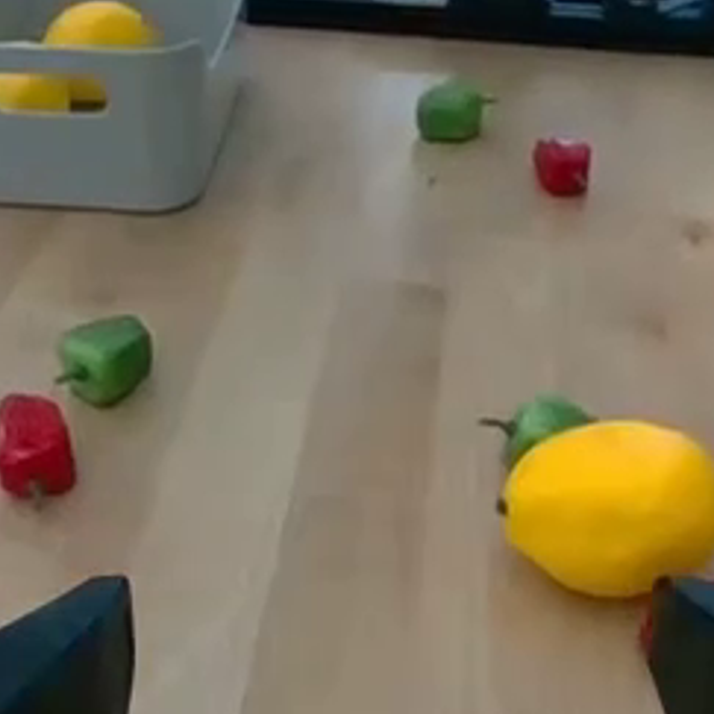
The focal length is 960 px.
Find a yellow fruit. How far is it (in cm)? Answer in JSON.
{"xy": [615, 492], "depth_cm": 27.9}
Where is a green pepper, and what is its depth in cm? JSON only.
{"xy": [107, 357], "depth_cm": 35.4}
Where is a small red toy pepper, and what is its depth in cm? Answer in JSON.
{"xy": [565, 157], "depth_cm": 47.2}
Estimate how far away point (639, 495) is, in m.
0.277
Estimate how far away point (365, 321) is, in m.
0.407
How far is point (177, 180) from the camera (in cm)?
45.5
